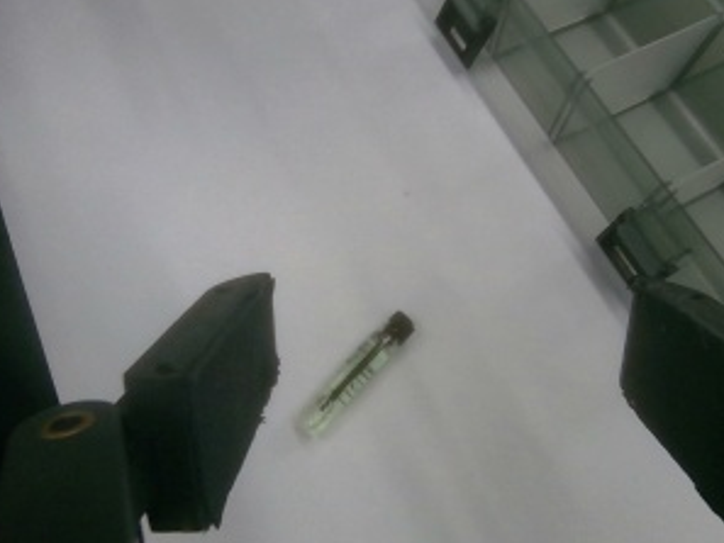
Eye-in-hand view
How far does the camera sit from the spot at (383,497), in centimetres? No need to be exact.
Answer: It's about 17 cm away.
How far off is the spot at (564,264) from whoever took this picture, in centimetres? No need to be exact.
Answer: Its depth is about 20 cm.
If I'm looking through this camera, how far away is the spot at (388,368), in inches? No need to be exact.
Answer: I'd say 7 in.
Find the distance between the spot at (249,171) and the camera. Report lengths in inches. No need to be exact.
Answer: I'd estimate 8 in.
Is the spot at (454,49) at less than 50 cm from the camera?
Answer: Yes.
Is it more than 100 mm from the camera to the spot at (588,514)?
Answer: Yes.
